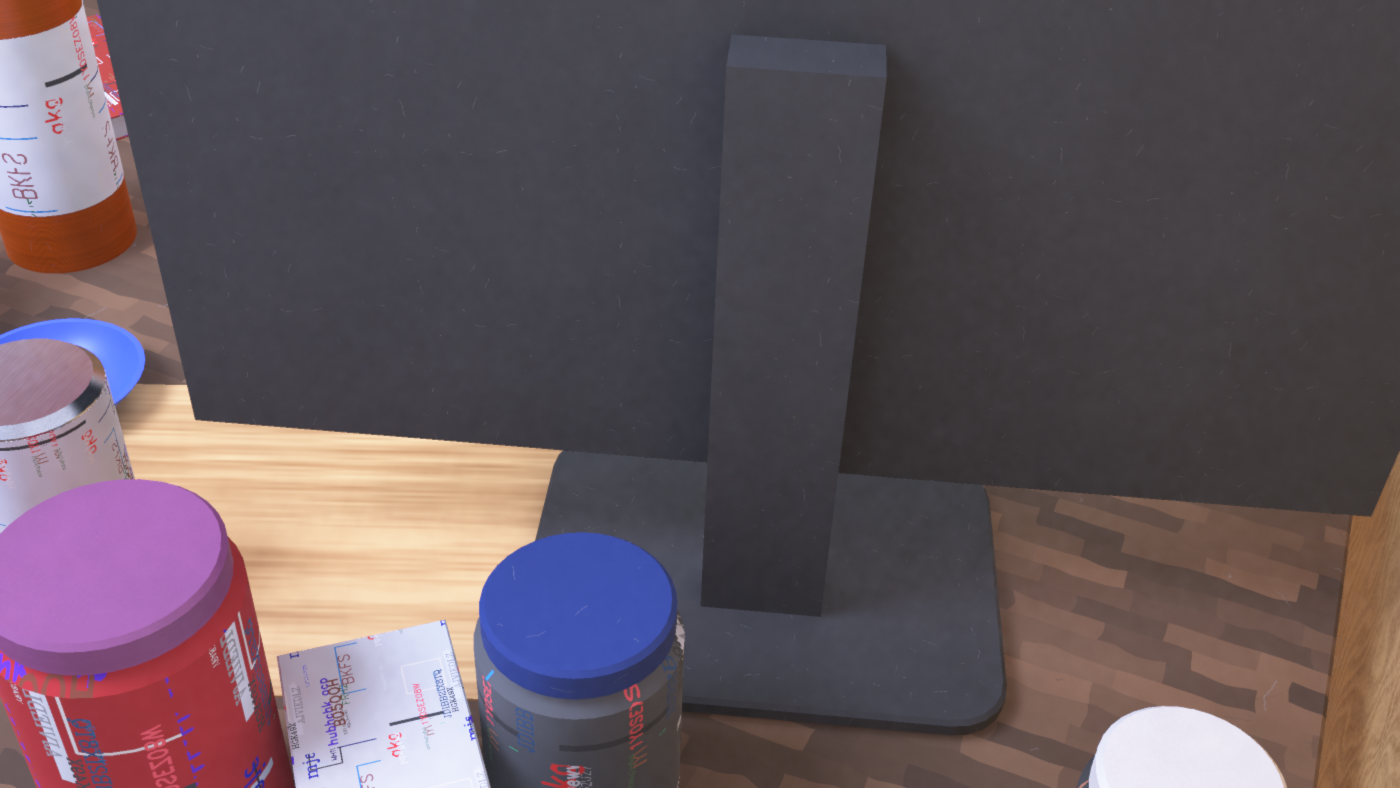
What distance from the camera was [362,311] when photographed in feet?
2.062

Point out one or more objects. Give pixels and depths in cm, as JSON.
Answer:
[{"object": "monitor", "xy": [1009, 301], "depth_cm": 59.7}]

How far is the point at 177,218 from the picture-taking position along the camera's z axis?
0.607 meters

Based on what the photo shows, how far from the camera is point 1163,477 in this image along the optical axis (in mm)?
647

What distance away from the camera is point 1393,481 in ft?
2.726

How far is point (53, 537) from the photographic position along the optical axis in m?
0.507

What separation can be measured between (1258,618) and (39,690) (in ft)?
1.725

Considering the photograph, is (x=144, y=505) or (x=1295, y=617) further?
(x=1295, y=617)

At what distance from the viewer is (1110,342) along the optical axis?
1.986ft

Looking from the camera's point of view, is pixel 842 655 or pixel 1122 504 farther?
pixel 1122 504

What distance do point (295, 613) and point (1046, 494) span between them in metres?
0.375

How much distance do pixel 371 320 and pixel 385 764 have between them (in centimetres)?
19.3

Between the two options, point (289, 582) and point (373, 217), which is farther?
point (289, 582)

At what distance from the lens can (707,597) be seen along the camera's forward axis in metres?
0.680

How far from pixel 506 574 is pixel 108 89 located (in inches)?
25.56

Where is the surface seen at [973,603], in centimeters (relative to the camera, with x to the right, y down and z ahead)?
(12.6, 9.7, 69.2)

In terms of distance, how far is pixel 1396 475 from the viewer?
0.827 meters

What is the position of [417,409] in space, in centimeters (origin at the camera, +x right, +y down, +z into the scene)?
(-12.4, 0.7, 66.0)
